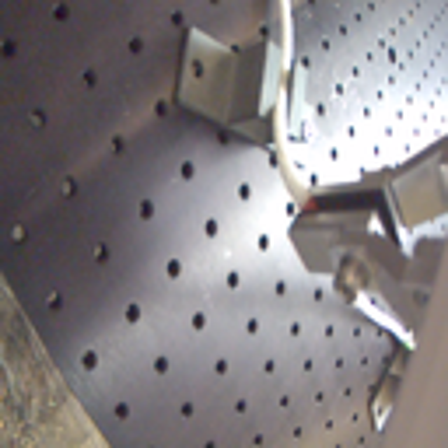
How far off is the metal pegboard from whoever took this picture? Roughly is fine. about 16 centimeters
